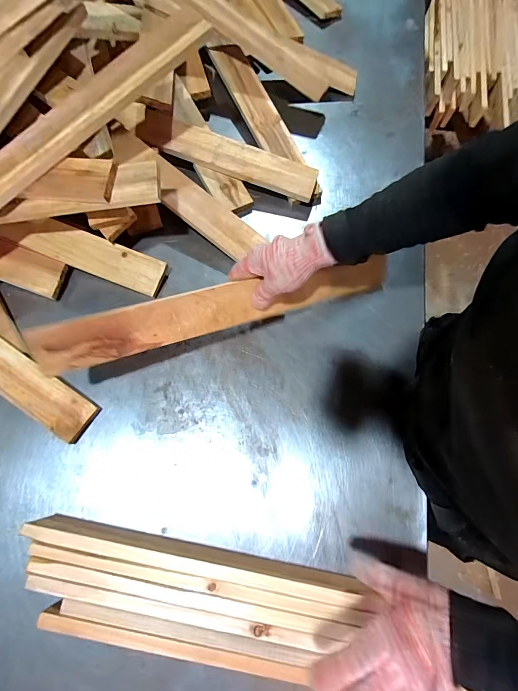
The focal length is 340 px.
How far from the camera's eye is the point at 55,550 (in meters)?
0.387

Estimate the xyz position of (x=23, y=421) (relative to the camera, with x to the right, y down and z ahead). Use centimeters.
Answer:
(-34.3, 11.0, 49.3)

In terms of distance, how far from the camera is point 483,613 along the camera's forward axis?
29.9cm

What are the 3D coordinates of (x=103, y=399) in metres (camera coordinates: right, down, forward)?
(-0.230, 0.079, 0.498)

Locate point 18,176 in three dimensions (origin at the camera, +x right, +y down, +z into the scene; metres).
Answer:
(-0.323, -0.227, 0.453)

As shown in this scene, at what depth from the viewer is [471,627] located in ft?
0.959

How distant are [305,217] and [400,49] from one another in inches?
19.54

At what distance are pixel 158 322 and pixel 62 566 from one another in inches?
11.82

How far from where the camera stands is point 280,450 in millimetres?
484

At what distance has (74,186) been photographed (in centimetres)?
46.7

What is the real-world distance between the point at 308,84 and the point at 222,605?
0.852 m

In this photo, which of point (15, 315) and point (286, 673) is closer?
point (286, 673)

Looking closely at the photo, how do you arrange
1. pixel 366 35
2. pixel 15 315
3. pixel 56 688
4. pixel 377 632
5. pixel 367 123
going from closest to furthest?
pixel 377 632
pixel 56 688
pixel 15 315
pixel 367 123
pixel 366 35

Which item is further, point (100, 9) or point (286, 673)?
point (100, 9)

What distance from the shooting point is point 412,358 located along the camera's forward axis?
521mm

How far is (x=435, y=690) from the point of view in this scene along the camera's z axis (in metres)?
0.282

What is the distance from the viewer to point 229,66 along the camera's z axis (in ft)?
2.187

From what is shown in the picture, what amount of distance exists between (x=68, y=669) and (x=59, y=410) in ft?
1.004

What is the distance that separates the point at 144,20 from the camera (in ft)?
1.964

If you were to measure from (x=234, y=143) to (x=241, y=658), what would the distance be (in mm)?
729

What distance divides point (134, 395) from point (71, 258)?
0.243m

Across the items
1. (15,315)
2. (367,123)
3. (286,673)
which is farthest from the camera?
(367,123)

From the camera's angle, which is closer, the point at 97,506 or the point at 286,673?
the point at 286,673
